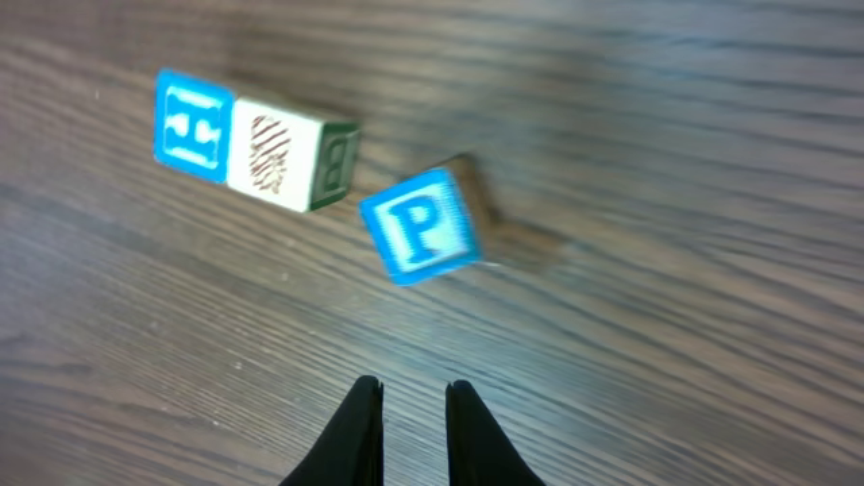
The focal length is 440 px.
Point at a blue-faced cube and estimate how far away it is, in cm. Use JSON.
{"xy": [259, 143], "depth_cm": 13.8}
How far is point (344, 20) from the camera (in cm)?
15.0
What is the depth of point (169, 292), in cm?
20.9
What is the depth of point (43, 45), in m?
0.190
